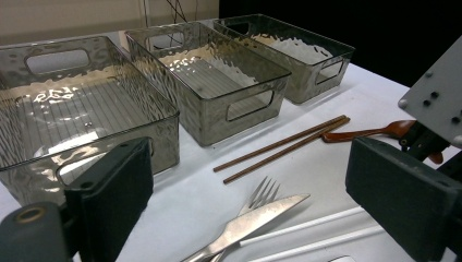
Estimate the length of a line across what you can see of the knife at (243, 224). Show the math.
Real span ≈ 1.8 cm
Endpoints: (239, 216), (249, 233)
Span in the image = sqrt((249 - 239)^2 + (233 - 216)^2) = 20 px
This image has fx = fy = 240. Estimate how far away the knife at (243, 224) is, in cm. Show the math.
Distance from the camera = focal length * real span / span in the image = 240 * 1.8 / 20 = 21.6 cm
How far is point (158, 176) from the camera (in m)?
0.273
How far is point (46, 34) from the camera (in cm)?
110.0
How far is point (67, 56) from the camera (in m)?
0.396
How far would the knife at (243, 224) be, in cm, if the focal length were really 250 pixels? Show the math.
Distance from the camera = focal length * real span / span in the image = 250 * 1.8 / 20 = 22.5 cm
